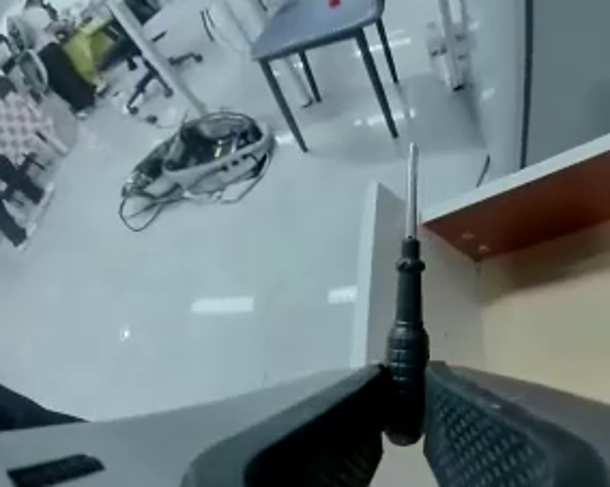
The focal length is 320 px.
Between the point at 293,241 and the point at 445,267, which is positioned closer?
the point at 445,267

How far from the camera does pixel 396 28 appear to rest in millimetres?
1376

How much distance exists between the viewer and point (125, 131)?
2.203 metres

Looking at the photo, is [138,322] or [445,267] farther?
[138,322]

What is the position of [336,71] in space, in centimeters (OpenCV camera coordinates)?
(11.0, -78.7, 137.7)

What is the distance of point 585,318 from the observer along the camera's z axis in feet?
0.630

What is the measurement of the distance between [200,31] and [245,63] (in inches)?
54.71

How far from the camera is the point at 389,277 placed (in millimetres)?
220

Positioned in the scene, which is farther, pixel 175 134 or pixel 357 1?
pixel 175 134

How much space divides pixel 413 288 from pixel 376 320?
9.9 cm

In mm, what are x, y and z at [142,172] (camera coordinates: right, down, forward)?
(-703, -284, 1384)

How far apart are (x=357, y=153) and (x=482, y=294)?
0.854 metres

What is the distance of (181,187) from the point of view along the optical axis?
134.7 cm

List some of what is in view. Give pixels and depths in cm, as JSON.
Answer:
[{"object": "screwdriver", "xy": [402, 333], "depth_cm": 11.3}]

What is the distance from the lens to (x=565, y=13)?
0.313 meters

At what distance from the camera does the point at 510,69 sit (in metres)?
0.425

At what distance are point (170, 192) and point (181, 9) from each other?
2.374ft

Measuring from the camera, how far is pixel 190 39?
2.778 metres
